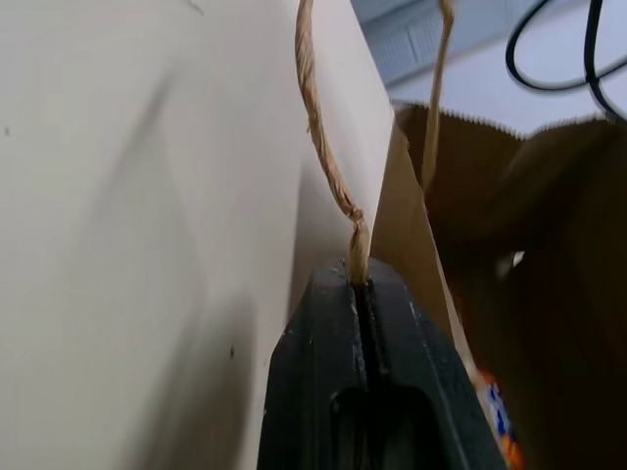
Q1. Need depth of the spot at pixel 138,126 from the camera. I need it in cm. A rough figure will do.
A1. 11 centimetres from the camera.

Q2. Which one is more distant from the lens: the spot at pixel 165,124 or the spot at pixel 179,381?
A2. The spot at pixel 165,124, by depth.

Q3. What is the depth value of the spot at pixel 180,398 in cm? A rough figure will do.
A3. Its depth is about 9 centimetres.

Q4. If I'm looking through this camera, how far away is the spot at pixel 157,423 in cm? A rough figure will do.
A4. Approximately 9 centimetres.

